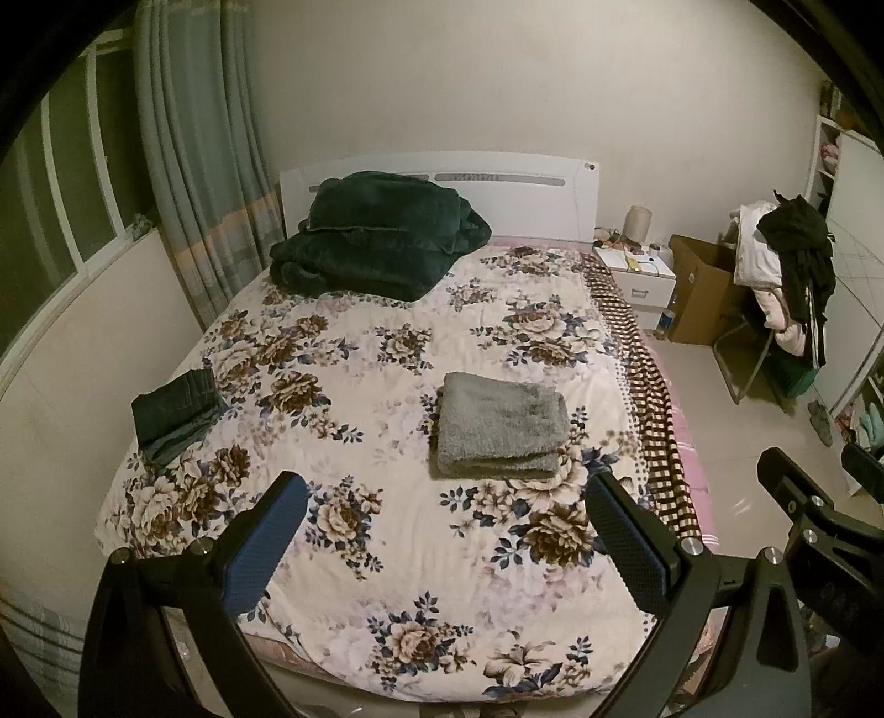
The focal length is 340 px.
[request] To move the dark folded garment at pixel (x=174, y=406) away from the middle of the image, do I slide it left or right?
[A] left
[B] right
[reply] A
[request] With the camera held level facing south, which way from centre lies the dark folded garment at pixel (x=174, y=406), east or west?
[A] east
[B] west
[reply] A
